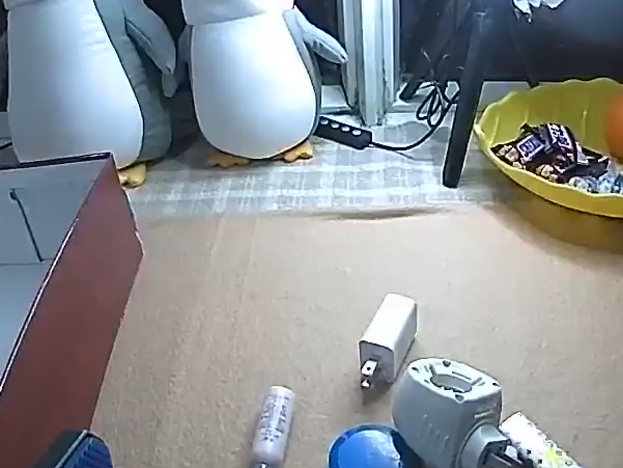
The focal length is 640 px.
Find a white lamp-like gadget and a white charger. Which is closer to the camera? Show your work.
White lamp-like gadget: at (448, 414), depth ~ 33.9 cm
White charger: at (388, 335), depth ~ 40.7 cm
Depths: 33.9 < 40.7
Answer: white lamp-like gadget
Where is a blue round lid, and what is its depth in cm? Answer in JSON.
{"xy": [369, 459], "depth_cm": 35.9}
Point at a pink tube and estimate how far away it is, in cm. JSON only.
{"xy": [272, 430], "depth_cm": 37.2}
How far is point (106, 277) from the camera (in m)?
0.440
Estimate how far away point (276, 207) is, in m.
0.576
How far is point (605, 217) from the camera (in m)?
0.552
